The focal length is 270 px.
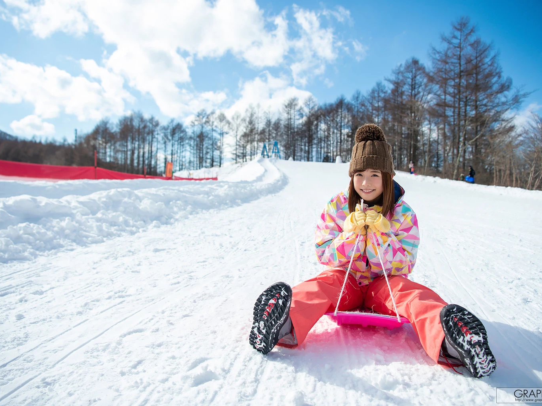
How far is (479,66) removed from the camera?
17.9 m

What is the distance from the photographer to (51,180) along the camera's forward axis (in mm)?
9271

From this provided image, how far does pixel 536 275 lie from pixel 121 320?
152 inches

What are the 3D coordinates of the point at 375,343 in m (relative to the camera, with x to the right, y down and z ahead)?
(0.62, 0.83, 1.60)

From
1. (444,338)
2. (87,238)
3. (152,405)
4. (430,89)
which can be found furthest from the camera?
(430,89)

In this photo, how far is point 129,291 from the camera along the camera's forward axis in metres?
2.23

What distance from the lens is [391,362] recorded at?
142cm

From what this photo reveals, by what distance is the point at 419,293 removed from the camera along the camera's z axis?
158 cm

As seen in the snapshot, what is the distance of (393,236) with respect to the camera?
1.87 m

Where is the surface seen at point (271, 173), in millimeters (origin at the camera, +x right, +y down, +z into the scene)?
(15, -2119, 19501)

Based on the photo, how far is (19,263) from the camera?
2780 millimetres

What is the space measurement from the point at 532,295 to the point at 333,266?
1849mm

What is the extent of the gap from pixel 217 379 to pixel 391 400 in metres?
0.78

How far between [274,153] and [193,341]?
114 feet

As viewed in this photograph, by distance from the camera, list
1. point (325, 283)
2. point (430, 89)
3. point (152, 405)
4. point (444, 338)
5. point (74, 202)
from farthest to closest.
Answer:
1. point (430, 89)
2. point (74, 202)
3. point (325, 283)
4. point (444, 338)
5. point (152, 405)

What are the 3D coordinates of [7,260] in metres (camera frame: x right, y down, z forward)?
(-2.71, 0.59, 2.80)

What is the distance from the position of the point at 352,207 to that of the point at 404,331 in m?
0.89

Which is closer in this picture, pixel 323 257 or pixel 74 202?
pixel 323 257

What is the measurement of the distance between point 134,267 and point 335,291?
6.91 feet

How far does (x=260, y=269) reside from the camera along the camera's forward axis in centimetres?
292

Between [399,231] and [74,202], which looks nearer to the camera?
[399,231]

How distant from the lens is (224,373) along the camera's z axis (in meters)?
1.32

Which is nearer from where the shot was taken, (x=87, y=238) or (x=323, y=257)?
(x=323, y=257)
